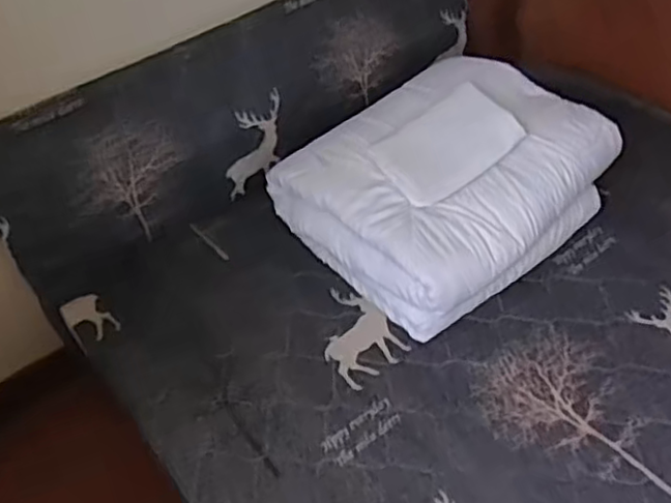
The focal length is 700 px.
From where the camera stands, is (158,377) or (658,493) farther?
(158,377)

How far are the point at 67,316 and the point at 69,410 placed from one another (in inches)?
9.91

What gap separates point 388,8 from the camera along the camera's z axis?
66.94 inches

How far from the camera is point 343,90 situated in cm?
172.7

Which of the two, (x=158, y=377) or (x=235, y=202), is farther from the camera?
(x=235, y=202)

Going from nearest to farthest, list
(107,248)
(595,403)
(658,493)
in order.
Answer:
(658,493)
(595,403)
(107,248)

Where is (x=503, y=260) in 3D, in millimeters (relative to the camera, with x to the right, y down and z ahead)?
(312, 16, 1304)

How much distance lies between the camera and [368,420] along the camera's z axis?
4.164ft

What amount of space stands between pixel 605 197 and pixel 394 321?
1.872 feet

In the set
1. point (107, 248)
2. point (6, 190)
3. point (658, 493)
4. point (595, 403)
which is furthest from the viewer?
point (107, 248)

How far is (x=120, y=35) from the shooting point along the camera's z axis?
140.3 cm

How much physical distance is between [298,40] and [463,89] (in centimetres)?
40.8

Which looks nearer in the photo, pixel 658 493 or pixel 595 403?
pixel 658 493

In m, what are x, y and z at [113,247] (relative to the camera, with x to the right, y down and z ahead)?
(-0.490, -0.008, 1.559)

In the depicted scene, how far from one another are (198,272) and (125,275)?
15.9 cm

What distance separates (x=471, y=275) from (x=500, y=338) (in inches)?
6.94

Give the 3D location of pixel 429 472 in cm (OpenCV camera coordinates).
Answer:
(15.9, 37.5, 119.6)

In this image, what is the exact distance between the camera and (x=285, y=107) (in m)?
1.655

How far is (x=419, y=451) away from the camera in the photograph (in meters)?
1.226

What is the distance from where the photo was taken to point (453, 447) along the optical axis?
122.4 centimetres

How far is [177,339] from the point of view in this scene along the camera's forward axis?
1.356 m

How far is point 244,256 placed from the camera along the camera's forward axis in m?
1.600

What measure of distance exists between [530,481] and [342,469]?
0.316m
